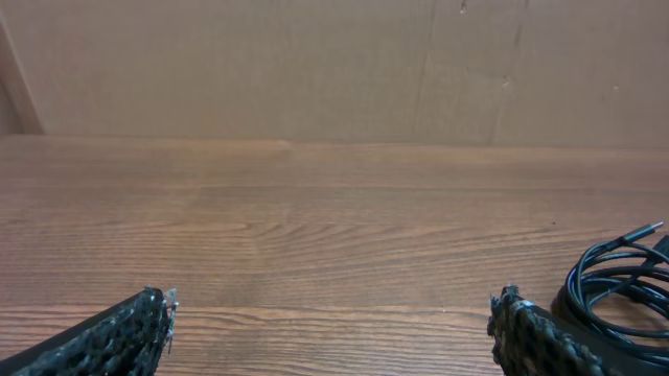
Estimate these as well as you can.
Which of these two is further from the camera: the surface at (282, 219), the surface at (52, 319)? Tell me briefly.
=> My answer is the surface at (282, 219).
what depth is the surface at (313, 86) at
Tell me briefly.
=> It's about 22.7 inches away.
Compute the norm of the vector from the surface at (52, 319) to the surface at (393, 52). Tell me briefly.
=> Estimated: 21.2 inches.
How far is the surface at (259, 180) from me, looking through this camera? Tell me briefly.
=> Around 19.2 inches.
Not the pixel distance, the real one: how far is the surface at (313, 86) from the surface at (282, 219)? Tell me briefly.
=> My estimate is 10.6 inches.
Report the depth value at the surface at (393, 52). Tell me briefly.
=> 21.7 inches from the camera.
